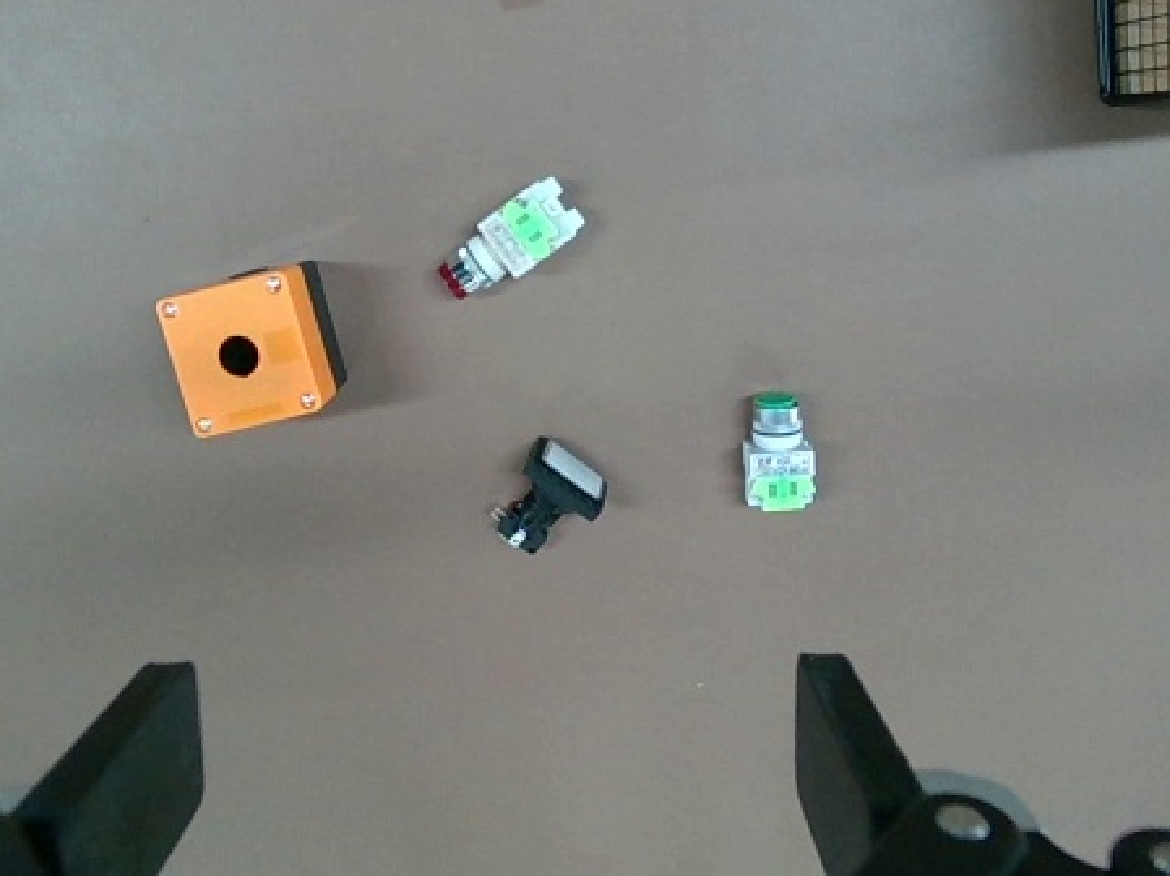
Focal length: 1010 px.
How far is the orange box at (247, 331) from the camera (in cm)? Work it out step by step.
Real size ~ 7.7 cm
Endpoints: (234, 279), (271, 420)
Size in the image = sqrt((271 - 234)**2 + (420 - 279)**2) = 146 px
Distance from the camera = focal length * real size / size in the image = 1010 * 7.7 / 146 = 53.3 cm
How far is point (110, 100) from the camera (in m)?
0.57
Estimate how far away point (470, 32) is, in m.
0.56
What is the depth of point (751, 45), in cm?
56.3
